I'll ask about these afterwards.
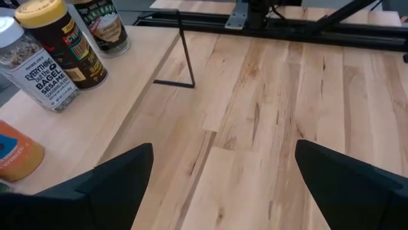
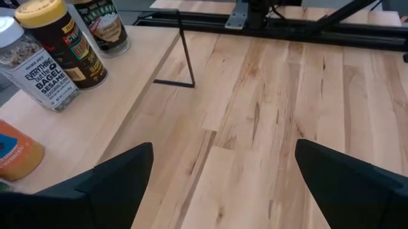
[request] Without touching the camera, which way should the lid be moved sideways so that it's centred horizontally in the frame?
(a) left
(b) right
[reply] b
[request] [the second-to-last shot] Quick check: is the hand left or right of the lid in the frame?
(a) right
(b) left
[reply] a
